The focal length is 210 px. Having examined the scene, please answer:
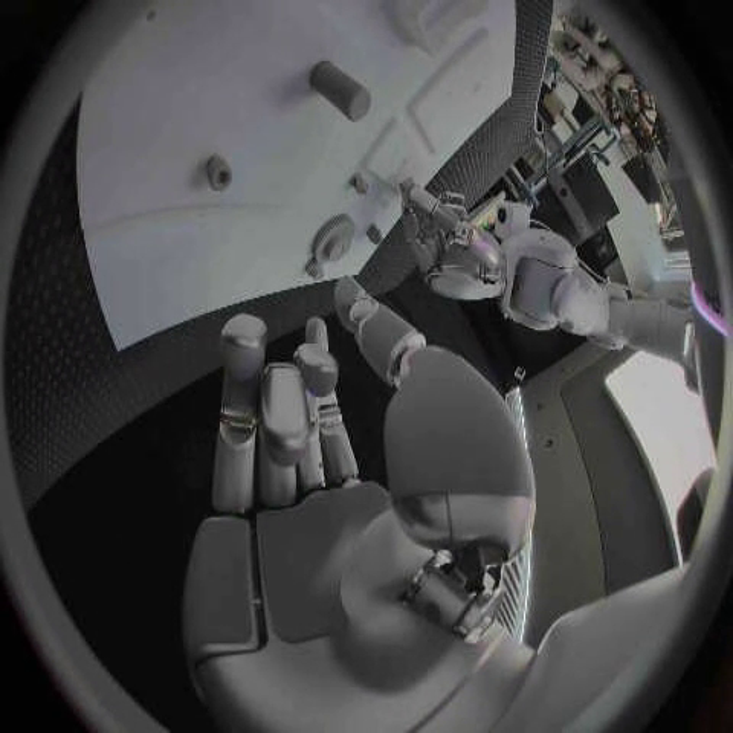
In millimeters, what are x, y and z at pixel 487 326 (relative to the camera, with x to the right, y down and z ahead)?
(1719, -435, 2456)

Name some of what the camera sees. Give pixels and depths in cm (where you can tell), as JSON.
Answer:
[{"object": "peg", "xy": [341, 90]}, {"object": "gear", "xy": [329, 235], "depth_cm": 21.2}]

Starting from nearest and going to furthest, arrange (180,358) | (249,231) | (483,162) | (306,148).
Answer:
(306,148)
(249,231)
(180,358)
(483,162)

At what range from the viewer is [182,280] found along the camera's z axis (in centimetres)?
12.3

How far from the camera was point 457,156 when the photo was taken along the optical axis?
24.8 cm

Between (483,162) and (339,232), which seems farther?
(483,162)

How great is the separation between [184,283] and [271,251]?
88 mm

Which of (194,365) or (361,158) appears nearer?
(361,158)

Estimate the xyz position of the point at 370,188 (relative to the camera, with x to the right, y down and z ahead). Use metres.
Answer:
(0.011, -0.166, 0.205)

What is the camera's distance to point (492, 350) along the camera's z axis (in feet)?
8.094

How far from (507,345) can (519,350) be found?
0.613 feet

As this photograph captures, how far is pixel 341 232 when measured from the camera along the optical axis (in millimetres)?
220

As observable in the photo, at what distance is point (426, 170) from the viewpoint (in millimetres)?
234

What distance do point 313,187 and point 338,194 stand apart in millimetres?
37

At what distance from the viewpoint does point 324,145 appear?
0.120 meters

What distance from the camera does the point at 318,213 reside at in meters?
0.187

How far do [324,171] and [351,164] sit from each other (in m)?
0.031

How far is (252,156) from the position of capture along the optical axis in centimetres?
8.8
